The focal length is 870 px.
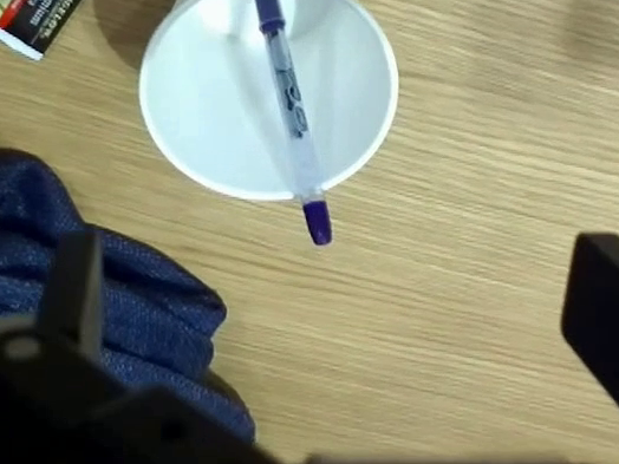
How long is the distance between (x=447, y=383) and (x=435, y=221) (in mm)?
122

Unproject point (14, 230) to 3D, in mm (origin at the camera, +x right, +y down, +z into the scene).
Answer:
(-152, 0, 432)

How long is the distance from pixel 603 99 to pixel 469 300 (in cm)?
13.3

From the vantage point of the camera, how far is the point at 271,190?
0.320 meters

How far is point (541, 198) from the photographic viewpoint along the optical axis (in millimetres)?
459

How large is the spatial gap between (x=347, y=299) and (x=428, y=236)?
6.0 cm

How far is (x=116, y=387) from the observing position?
0.105 metres

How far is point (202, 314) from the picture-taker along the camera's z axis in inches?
18.57

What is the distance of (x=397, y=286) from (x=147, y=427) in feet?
1.330

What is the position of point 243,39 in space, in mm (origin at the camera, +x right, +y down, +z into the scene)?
(-27, -79, 353)

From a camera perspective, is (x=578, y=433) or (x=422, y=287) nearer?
(x=422, y=287)

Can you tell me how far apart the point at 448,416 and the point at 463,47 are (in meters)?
0.251

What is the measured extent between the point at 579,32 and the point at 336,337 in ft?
0.699

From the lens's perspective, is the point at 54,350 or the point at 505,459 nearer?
the point at 54,350

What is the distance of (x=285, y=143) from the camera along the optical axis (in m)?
0.328

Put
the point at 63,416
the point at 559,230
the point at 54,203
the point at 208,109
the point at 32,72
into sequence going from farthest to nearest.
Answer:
the point at 559,230, the point at 54,203, the point at 32,72, the point at 208,109, the point at 63,416

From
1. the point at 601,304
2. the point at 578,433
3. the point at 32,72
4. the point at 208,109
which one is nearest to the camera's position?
the point at 601,304

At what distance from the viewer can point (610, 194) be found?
0.461m

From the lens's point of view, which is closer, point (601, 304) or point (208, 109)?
point (601, 304)

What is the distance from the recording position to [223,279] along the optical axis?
0.483 meters

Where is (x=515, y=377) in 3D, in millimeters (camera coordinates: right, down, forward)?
(117, 84, 541)

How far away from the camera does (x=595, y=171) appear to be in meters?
0.451

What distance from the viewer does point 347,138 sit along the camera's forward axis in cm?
32.4
